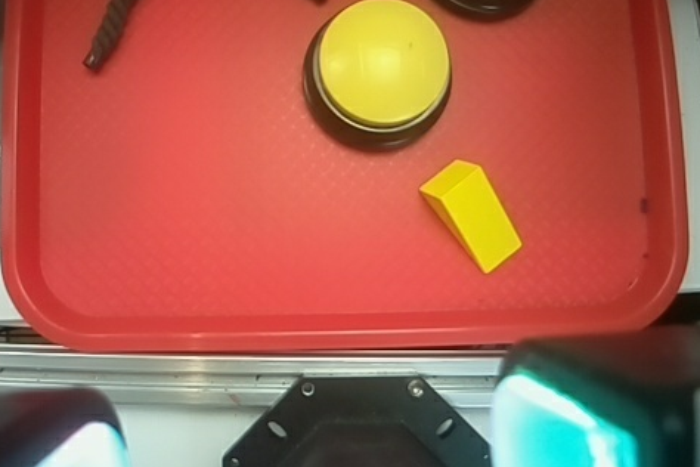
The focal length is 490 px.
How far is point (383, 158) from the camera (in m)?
0.293
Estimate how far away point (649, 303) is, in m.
0.279
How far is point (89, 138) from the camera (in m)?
0.293
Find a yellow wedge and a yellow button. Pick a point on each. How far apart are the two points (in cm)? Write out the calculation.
Yellow wedge: at (473, 216), depth ≈ 27.8 cm
Yellow button: at (383, 67), depth ≈ 25.9 cm
Offset across the image ≈ 9.6 cm
Depth offset = 27.8 - 25.9 = 1.9 cm
Distance = √(offset across the image² + depth offset²) = √(9.6² + 1.9²) = 9.8 cm
